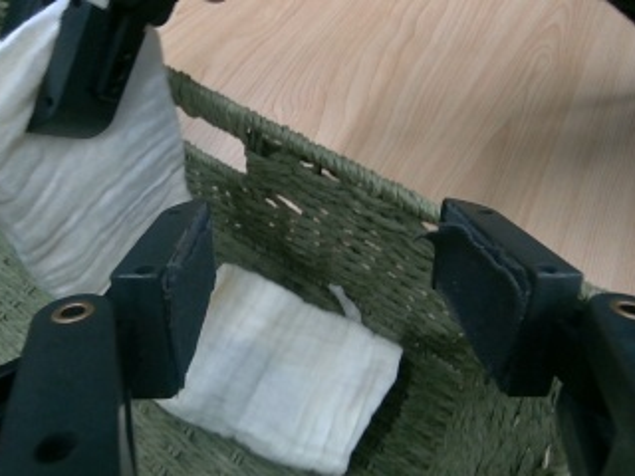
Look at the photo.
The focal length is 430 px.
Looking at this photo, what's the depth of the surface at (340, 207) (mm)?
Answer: 178 millimetres
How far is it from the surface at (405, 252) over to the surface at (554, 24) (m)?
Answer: 0.375 metres
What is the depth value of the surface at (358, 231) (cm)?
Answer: 18.5 centimetres
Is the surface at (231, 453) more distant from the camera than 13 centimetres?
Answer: yes
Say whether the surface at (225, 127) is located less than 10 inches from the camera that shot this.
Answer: yes
